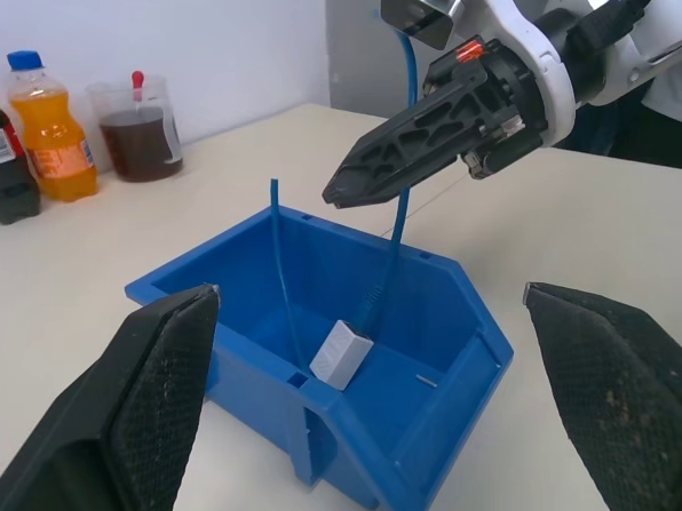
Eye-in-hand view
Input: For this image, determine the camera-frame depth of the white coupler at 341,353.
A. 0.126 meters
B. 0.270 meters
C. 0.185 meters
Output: B
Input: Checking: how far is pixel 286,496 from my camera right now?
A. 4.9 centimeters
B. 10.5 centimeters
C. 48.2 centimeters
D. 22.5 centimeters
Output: D
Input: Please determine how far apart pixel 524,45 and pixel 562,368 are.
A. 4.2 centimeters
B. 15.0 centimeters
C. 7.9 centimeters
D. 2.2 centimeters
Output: B
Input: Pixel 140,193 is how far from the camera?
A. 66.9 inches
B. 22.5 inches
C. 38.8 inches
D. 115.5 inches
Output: B
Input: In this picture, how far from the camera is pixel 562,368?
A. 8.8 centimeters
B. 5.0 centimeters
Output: A
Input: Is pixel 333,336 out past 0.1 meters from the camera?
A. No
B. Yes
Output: B
